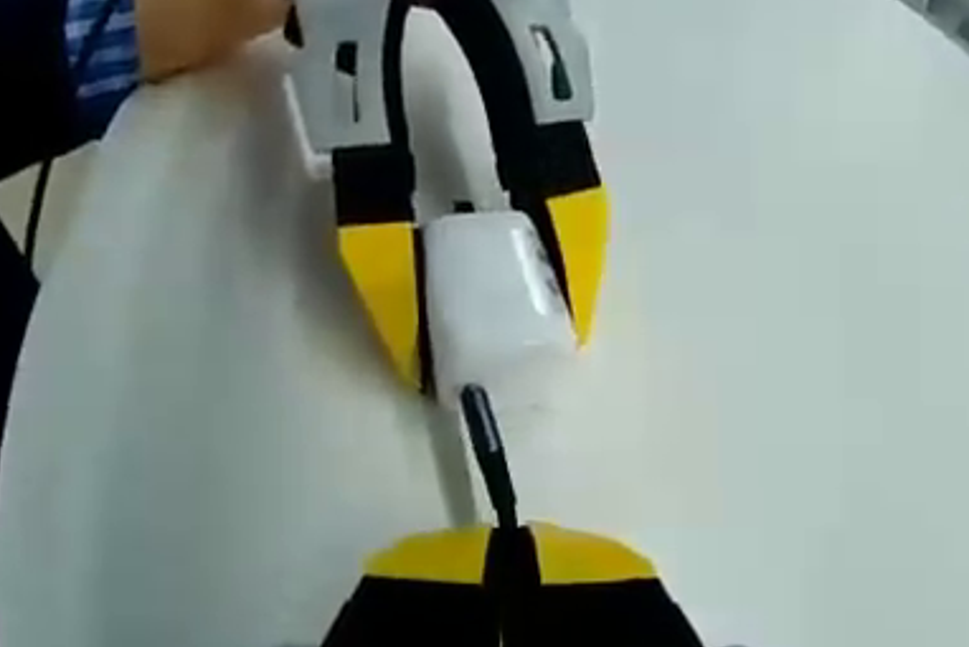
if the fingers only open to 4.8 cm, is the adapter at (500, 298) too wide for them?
no
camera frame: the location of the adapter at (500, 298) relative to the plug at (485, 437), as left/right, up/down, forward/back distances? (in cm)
right by 0, up by 4, forward by 1
